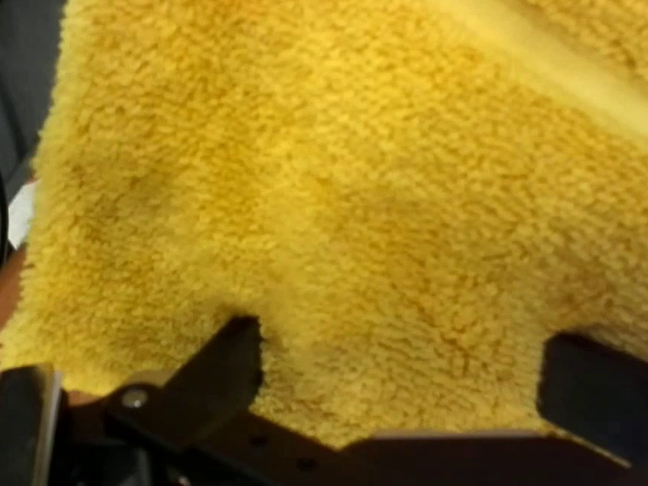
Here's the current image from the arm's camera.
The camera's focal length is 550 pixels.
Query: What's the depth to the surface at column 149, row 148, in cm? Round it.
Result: Close to 13 cm.
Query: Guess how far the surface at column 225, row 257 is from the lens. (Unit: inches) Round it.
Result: 5 in or so.
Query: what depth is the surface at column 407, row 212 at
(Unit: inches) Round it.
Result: Depth: 5 in.
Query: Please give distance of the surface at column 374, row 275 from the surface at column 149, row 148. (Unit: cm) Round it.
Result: Close to 6 cm.
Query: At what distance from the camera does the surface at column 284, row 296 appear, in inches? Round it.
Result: Somewhere near 5 in.
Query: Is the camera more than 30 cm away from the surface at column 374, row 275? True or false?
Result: false
